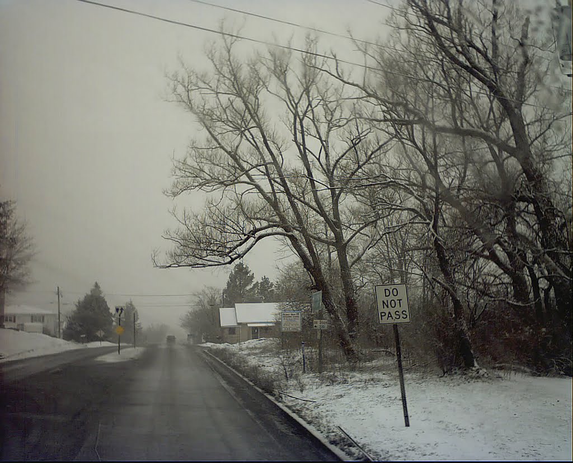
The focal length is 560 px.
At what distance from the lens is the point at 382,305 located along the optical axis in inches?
371

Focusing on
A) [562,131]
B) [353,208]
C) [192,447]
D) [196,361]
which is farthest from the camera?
[196,361]

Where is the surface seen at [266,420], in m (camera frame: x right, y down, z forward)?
(-0.36, 3.35, 9.92)

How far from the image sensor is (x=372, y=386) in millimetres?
13633

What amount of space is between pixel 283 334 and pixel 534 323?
14.5 m

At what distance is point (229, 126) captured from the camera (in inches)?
812

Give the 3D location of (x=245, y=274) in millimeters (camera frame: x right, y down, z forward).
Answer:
(-2445, 2580, 33844)

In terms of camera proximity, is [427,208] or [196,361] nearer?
[427,208]

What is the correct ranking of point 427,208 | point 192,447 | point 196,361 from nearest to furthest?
point 192,447, point 427,208, point 196,361

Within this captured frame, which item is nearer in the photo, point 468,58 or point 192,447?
point 192,447

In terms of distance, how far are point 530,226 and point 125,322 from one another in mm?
13764

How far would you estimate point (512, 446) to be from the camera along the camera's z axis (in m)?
7.61

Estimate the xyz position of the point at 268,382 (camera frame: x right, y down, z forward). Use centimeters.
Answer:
(-48, 408, 1520)

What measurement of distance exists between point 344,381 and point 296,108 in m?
10.6

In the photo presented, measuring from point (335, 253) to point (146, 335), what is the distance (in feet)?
30.4

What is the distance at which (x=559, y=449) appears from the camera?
299 inches

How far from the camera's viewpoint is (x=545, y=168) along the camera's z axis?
11438mm

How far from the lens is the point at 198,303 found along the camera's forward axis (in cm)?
2623

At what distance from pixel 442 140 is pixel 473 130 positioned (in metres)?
0.80

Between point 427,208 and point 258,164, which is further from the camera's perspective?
point 258,164

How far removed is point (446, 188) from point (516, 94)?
8.34 ft

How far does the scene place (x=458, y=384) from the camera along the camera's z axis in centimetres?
1239

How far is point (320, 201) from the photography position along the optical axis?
20984 mm
